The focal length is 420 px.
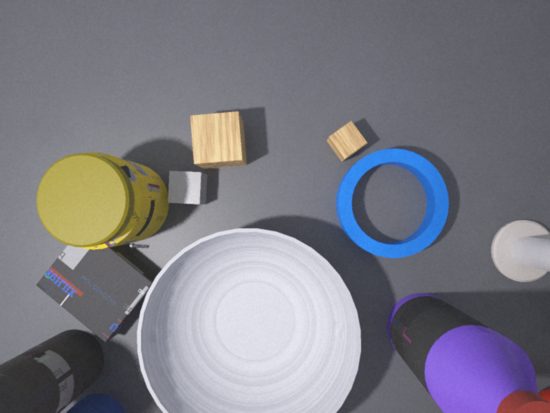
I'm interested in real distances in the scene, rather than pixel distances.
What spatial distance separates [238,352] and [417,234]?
20.5 cm

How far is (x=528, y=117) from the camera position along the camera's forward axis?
0.409m

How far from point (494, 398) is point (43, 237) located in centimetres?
40.7

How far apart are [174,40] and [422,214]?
298mm

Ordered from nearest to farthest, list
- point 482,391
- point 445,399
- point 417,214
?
point 482,391 → point 445,399 → point 417,214

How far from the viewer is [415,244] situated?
387 mm

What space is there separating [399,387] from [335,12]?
0.369 m

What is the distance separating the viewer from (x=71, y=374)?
1.179 feet

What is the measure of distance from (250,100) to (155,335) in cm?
23.7

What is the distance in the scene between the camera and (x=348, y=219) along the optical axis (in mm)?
390

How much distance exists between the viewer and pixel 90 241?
31.8 centimetres

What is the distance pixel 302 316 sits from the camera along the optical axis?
40.8 centimetres

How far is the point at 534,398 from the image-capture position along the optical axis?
22.0 centimetres

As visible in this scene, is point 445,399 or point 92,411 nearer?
point 445,399

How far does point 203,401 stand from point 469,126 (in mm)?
359

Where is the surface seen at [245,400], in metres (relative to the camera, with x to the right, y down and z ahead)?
(-0.028, 0.180, 0.393)

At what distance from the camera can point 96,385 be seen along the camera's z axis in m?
0.421

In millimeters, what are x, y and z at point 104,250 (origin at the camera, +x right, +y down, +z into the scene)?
(-157, 41, 392)

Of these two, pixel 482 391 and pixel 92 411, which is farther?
pixel 92 411

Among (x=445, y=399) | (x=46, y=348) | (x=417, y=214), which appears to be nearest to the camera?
(x=445, y=399)

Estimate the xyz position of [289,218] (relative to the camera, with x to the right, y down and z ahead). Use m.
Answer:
(0.014, 0.012, 0.416)

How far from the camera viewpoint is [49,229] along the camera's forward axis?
12.56 inches
